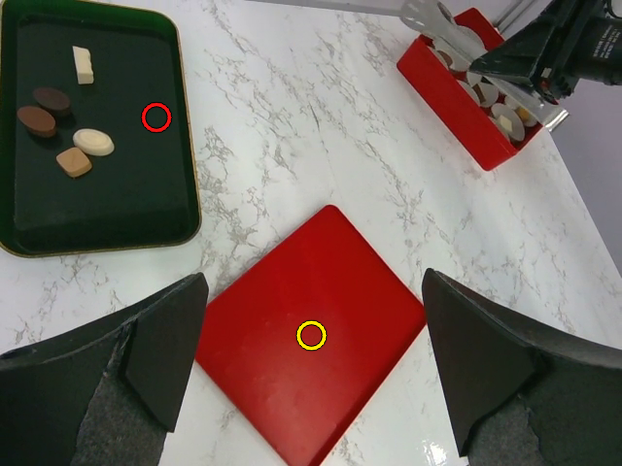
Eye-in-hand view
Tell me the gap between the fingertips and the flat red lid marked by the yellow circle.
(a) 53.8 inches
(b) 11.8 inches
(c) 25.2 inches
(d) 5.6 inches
(b) 11.8 inches
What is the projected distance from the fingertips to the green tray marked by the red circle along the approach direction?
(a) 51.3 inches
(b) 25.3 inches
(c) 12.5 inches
(c) 12.5 inches
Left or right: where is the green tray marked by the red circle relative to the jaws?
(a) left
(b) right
(a) left
